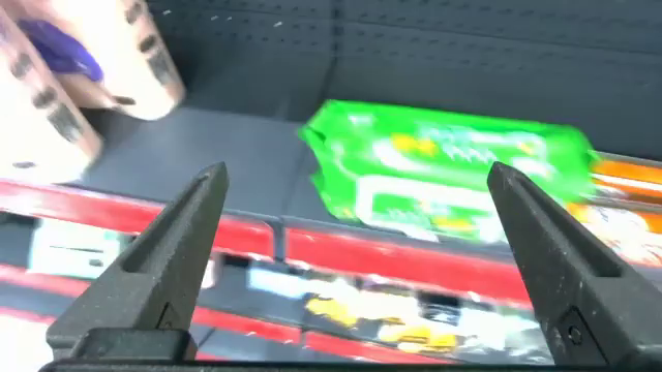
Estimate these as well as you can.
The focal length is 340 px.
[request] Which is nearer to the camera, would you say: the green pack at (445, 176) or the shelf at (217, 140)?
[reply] Going with the green pack.
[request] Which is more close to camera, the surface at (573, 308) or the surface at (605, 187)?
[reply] The surface at (573, 308).
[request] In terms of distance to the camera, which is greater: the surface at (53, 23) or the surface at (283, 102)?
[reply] The surface at (283, 102) is more distant.
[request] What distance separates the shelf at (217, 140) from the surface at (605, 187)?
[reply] The distance is about 40.8 centimetres.
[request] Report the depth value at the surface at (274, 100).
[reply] 44.7 centimetres, roughly.
